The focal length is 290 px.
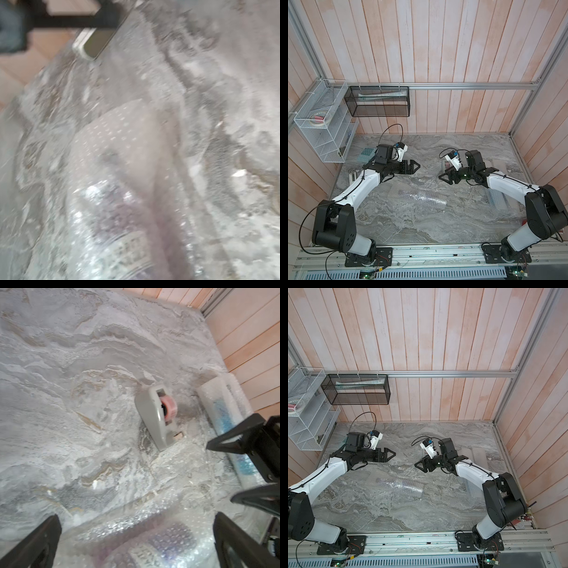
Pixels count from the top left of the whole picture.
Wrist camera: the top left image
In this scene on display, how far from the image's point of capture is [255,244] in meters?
0.212

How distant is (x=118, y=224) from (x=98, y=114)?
23.0 centimetres

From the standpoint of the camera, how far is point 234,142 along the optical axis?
10.77 inches

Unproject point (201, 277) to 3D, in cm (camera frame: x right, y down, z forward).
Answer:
(5.1, 10.8, 23.0)

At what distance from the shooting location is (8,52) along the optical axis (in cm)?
13.7

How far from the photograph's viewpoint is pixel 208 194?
10.46 inches

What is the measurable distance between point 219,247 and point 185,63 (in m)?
0.234

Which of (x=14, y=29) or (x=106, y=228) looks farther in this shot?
(x=106, y=228)

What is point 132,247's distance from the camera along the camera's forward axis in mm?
232

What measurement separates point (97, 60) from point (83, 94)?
0.063m

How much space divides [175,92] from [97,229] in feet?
0.620

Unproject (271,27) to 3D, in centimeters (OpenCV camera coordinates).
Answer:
(15.1, -12.2, 31.5)

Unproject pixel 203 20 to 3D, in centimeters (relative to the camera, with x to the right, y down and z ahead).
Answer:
(9.0, -15.3, 40.3)

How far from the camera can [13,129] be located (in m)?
0.593

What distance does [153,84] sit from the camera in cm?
40.5

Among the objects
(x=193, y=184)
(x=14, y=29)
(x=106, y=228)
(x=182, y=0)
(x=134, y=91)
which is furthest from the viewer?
(x=182, y=0)

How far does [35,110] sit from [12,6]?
18.45 inches

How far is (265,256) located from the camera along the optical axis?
202 mm

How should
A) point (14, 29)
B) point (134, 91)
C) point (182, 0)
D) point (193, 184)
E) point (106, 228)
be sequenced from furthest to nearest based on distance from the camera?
1. point (182, 0)
2. point (134, 91)
3. point (193, 184)
4. point (106, 228)
5. point (14, 29)

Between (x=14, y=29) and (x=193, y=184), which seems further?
(x=193, y=184)

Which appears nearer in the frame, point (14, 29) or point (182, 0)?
point (14, 29)

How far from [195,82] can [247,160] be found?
132 millimetres

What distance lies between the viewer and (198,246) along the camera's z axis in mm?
246
